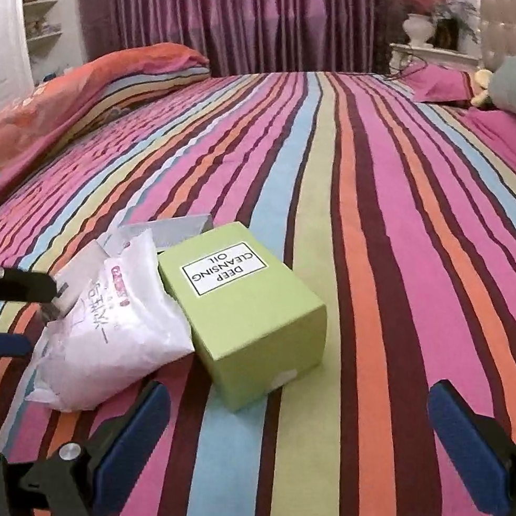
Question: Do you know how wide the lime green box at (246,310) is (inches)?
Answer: 2.2 inches

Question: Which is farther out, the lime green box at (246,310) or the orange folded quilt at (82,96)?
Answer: the orange folded quilt

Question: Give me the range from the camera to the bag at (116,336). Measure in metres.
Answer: 0.136 metres

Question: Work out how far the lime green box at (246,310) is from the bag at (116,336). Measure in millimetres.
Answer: 67 millimetres

